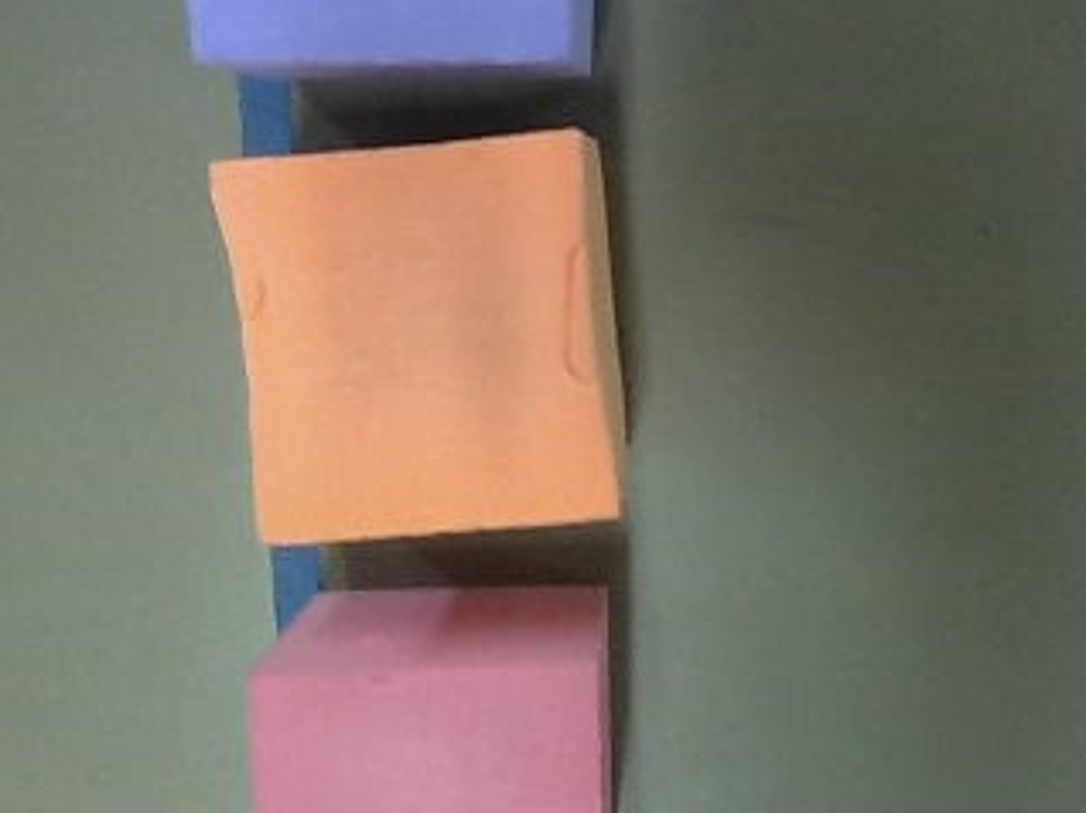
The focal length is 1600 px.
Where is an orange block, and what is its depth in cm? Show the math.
Position in the image: (421, 288)
Edge pixels: (404, 148), (438, 529)
Apparent size = √((438 − 404)² + (529 − 148)²) = 383 px
Actual size ≈ 6.1 cm
Depth = focal length × actual size ÷ apparent size = 1600 × 6.1 ÷ 383 = 25.5 cm
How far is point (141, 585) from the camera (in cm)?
32.0
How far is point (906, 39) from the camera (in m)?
0.300
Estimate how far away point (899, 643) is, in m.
0.323
